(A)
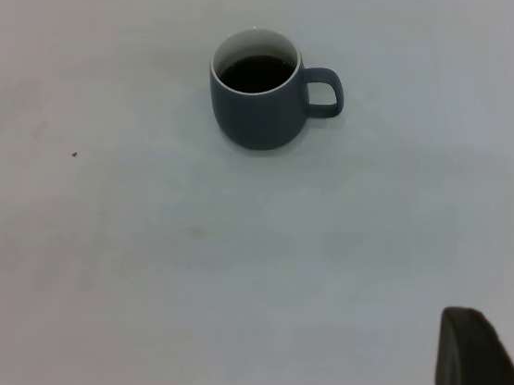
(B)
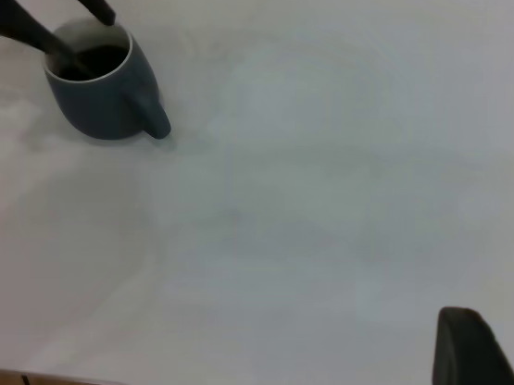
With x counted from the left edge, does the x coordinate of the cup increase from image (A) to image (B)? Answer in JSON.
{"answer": "no"}

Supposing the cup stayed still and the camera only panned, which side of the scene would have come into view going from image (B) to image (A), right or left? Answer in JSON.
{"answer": "left"}

